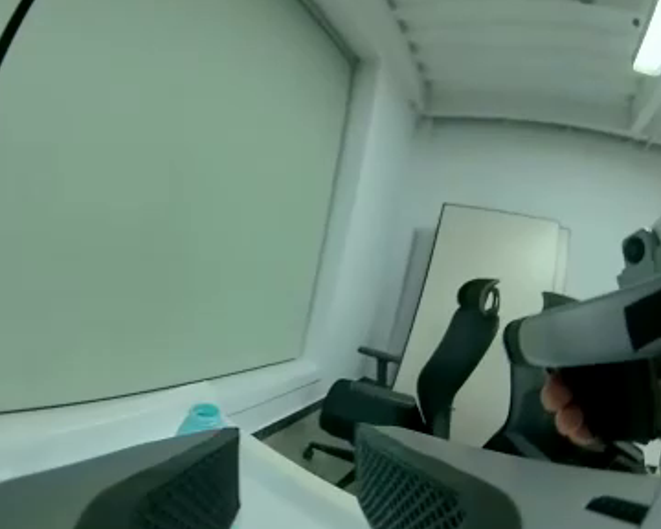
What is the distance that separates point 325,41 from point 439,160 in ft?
4.82

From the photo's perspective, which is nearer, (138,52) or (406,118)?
(138,52)

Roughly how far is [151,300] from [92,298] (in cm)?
22.7

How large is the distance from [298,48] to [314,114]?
0.39 m

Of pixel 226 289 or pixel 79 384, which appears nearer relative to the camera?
pixel 79 384

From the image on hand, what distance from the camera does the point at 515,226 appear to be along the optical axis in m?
1.88

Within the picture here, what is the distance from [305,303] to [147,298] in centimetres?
106.4

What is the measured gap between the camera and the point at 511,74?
74.20 inches

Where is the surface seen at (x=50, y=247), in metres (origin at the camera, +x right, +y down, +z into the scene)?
(-0.849, -0.075, 0.606)

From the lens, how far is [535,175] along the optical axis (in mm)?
2113

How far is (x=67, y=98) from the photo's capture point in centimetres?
56.4

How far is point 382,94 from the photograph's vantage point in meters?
1.84

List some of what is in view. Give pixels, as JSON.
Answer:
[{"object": "bottle", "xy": [197, 419]}]

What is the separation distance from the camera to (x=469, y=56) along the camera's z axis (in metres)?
1.85

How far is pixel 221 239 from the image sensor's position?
1177 millimetres

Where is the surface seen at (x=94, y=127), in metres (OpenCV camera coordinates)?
(-0.731, -0.461, 0.660)

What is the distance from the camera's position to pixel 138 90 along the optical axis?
29.64 inches
